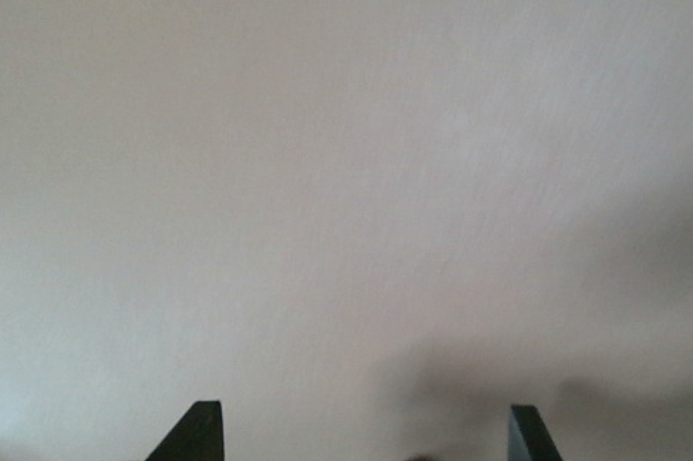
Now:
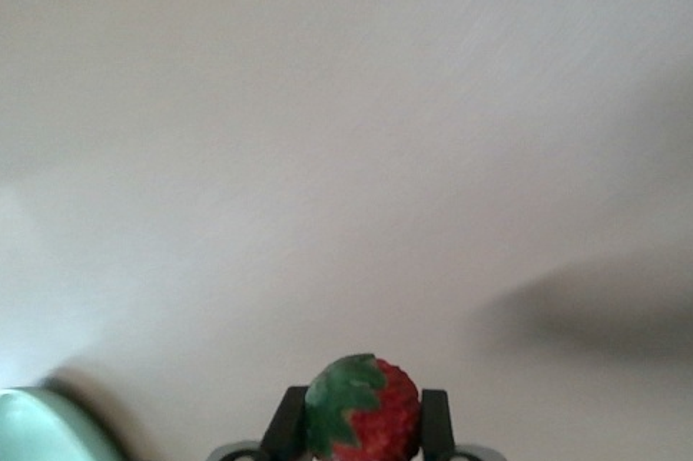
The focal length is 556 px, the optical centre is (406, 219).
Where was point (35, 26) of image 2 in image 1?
[18, 37]
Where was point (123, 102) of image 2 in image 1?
[106, 115]
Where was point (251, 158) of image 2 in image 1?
[248, 172]
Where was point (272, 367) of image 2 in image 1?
[250, 435]
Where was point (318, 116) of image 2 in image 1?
[333, 119]
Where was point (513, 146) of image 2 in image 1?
[571, 141]
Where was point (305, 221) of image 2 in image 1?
[308, 245]
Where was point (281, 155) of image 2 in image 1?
[285, 167]
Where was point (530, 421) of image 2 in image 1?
out of view
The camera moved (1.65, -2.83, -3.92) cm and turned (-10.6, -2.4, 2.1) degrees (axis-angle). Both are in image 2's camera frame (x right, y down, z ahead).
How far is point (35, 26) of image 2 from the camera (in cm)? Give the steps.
Match in image 1: (18, 37)
Lens distortion: small
Without the rotation = (18, 37) rotated by (10.6, 2.4, -2.1) degrees = (14, -63)
Disparity in y = -63 − 26 = -89 px
Pixels from centre = -63 − 219 = -282 px
Depth = (focal length × move down − pixels from centre × move ahead) / disparity = (556 × (-2.83) − (-282) × (-3.92)) / (-89) = (-1573.48 − 1105.44) / (-89) = -2678.92 / (-89) = 30.1 cm
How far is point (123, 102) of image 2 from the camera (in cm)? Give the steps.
Match in image 1: (106, 115)
Lens distortion: small
Without the rotation = (106, 115) rotated by (10.6, 2.4, -2.1) degrees = (115, 18)
Disparity in y = 18 − 102 = -84 px
Pixels from centre = 18 − 219 = -201 px
Depth = (focal length × move down − pixels from centre × move ahead) / disparity = (556 × (-2.83) − (-201) × (-3.92)) / (-84) = (-1573.48 − 787.92) / (-84) = -2361.4 / (-84) = 28.1 cm
